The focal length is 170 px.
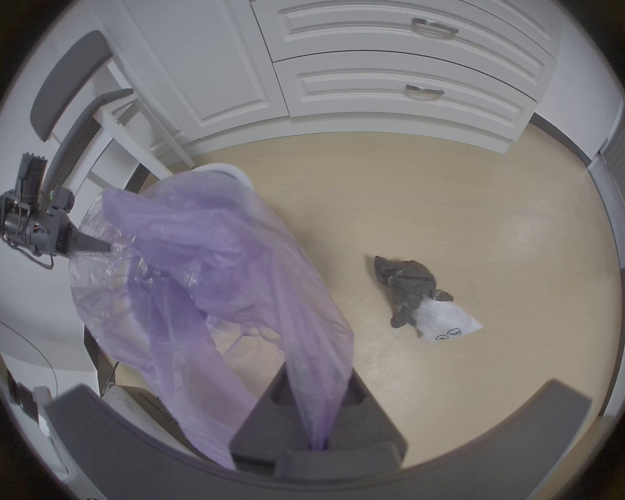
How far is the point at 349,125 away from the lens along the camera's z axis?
0.476m

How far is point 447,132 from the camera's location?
15.71 inches

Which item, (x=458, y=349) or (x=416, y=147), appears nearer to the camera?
(x=458, y=349)

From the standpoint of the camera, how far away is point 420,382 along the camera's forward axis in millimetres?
247

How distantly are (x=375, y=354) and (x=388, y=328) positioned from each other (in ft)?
0.182

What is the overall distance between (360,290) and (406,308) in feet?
0.336

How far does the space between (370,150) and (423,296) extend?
444 millimetres

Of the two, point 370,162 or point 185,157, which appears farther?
point 185,157

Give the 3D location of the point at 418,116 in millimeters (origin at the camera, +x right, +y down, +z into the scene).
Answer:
(322, -404, 384)

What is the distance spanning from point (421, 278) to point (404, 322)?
10.3 centimetres

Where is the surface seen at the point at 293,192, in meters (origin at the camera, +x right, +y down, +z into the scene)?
(-0.053, -0.156, 0.452)

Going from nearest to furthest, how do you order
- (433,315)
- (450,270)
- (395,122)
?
(433,315), (450,270), (395,122)

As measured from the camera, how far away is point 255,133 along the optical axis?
542mm

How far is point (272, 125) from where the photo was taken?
1.658 feet

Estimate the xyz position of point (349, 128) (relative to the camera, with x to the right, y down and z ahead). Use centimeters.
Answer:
(12.4, -40.3, 48.8)

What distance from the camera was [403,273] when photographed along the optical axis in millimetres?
239

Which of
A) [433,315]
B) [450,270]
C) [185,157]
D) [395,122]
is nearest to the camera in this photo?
[433,315]

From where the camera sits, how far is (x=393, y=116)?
0.409m

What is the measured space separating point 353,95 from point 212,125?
500mm

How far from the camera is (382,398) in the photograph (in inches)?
9.87

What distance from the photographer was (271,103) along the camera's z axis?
41.9 centimetres

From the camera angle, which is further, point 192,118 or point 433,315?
point 192,118

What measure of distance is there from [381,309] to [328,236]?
19.3 cm
